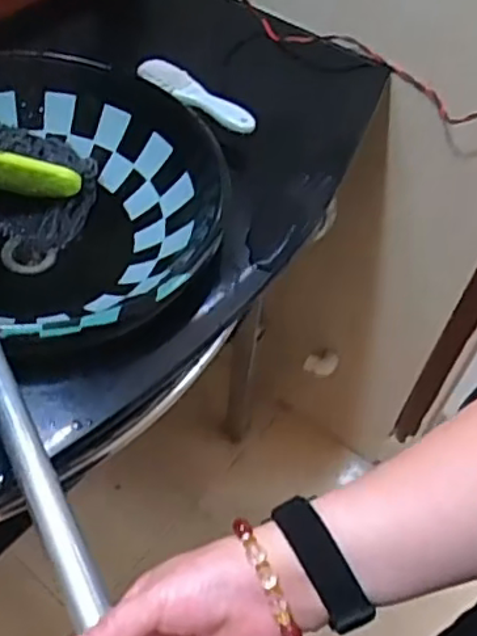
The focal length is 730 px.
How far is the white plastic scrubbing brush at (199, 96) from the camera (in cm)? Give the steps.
Edges: (143, 61), (254, 131)
True span parallel to the image plane ≈ 14.5 cm
Span in the image = √((254 − 143)² + (131 − 61)²) = 131 px
Depth = focal length × true span ÷ span in the image = 730 × 14.5 ÷ 131 = 80.8 cm
